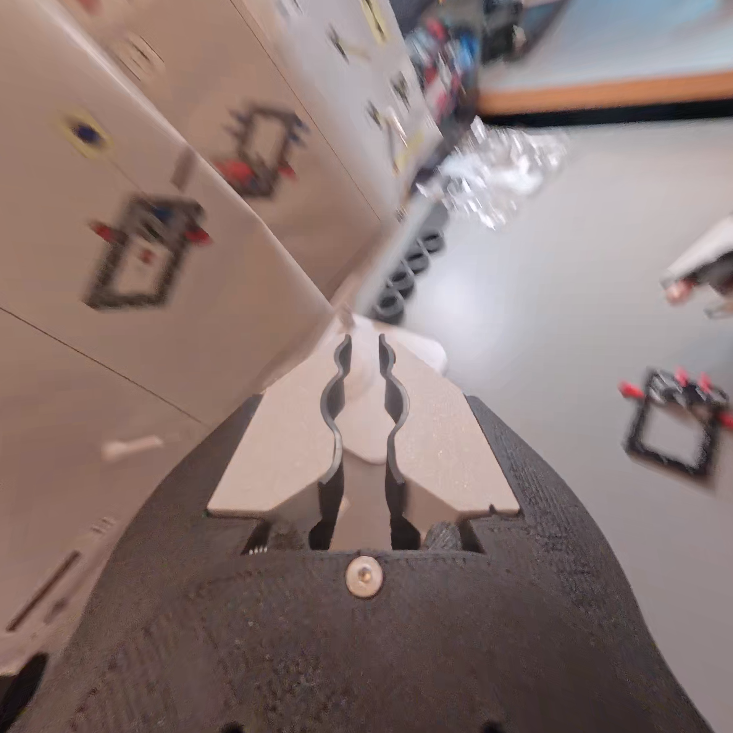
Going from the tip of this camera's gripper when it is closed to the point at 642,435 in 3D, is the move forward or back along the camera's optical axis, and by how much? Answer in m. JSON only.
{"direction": "forward", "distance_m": 0.128}

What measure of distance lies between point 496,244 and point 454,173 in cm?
18.5

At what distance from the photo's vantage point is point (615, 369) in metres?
0.317

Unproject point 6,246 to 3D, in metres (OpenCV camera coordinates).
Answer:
(-0.142, -0.048, 0.121)

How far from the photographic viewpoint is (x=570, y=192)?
18.62 inches

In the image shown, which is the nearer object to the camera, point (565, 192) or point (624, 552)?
point (624, 552)

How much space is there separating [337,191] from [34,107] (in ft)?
0.502

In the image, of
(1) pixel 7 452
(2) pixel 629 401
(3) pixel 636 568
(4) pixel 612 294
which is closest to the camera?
(1) pixel 7 452

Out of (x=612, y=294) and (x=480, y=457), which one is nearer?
(x=480, y=457)

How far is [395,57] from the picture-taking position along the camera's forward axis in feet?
0.927

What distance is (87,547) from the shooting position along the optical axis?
6.43 inches

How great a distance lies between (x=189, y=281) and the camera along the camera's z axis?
16.8 cm

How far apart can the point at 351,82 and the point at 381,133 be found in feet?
0.137

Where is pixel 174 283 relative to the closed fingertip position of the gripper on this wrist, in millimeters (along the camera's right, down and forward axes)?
(-102, -30, 11)

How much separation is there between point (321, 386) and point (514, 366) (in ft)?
1.007

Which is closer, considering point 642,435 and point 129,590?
point 129,590

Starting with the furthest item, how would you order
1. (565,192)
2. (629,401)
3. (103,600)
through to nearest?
(565,192), (629,401), (103,600)

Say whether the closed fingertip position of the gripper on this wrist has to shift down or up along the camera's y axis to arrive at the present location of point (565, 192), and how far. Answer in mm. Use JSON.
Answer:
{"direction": "up", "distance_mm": 253}

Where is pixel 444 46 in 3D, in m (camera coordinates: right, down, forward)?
(0.114, -0.466, 0.448)

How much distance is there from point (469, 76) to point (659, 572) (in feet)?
2.272

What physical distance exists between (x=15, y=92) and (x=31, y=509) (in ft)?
0.573

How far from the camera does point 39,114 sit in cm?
12.0

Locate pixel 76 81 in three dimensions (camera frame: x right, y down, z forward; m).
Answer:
(-0.119, -0.117, 0.126)

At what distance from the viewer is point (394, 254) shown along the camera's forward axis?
1.645 ft

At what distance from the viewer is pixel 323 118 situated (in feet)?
0.703

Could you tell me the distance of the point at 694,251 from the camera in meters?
0.230

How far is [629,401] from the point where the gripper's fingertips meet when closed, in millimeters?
298
